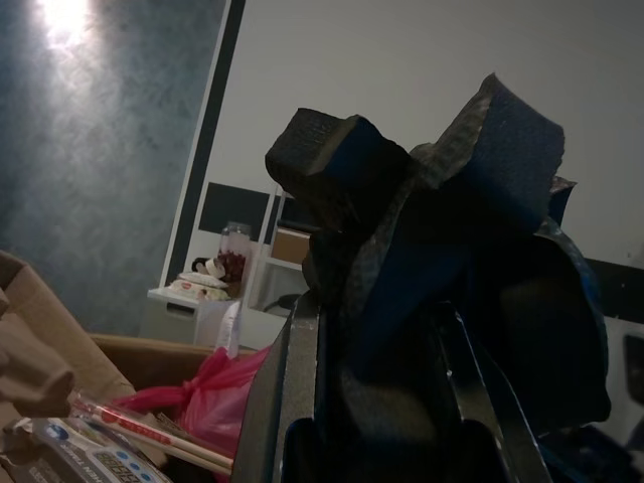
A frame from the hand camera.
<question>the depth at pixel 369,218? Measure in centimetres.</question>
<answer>8.2 centimetres</answer>
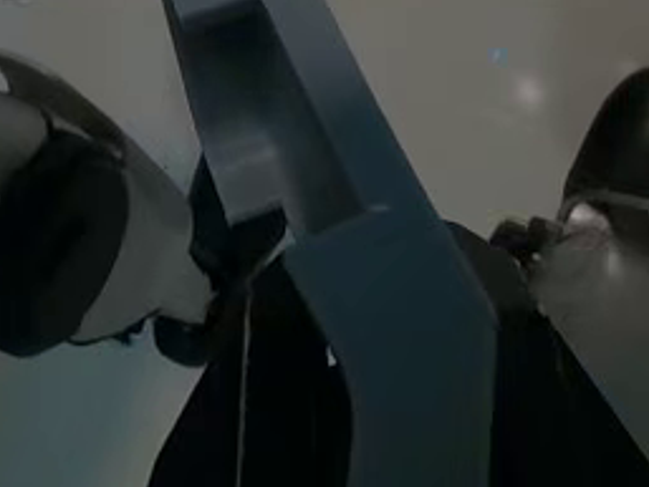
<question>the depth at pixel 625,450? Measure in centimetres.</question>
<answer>7.9 centimetres</answer>
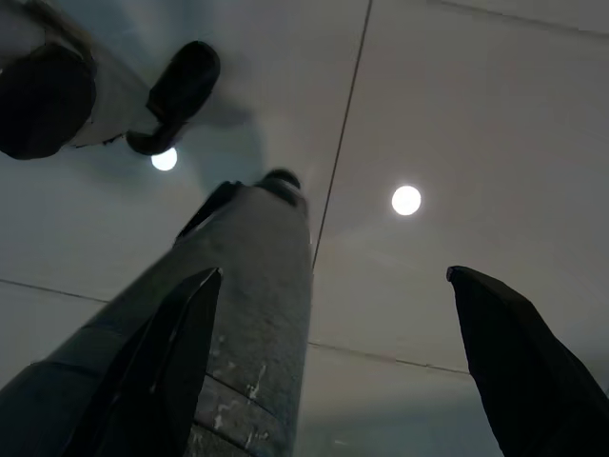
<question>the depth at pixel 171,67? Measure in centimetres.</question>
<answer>55.4 centimetres</answer>
